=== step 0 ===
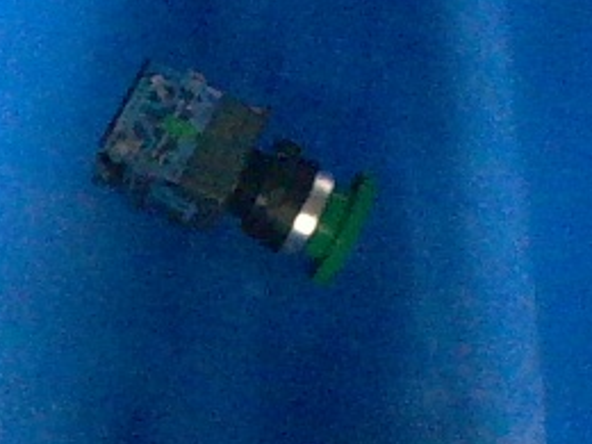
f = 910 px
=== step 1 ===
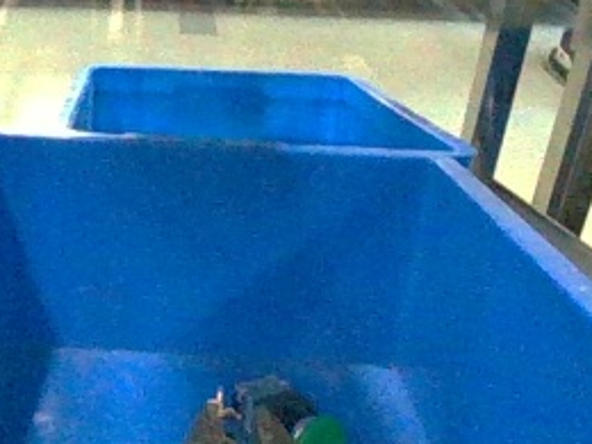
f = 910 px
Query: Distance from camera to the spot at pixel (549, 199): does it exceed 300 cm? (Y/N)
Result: N.
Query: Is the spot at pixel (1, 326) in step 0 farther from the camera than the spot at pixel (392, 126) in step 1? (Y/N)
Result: N.
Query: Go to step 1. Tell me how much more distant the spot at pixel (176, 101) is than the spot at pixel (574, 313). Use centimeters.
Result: 63.1
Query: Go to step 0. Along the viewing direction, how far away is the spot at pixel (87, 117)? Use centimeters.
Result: 28.6
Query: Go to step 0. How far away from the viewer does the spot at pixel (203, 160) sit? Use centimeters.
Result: 26.7
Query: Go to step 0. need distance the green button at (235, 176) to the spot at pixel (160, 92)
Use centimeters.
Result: 3.5
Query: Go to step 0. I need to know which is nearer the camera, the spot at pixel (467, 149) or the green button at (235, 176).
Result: green button at (235, 176)
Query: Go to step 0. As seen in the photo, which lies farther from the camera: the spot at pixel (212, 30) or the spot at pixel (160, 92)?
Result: spot at pixel (212, 30)
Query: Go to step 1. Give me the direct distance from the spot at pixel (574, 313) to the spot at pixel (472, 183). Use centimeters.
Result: 19.5
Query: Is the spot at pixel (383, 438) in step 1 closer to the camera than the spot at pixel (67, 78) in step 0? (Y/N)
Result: N.
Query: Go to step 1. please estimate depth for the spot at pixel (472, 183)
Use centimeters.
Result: 62.7
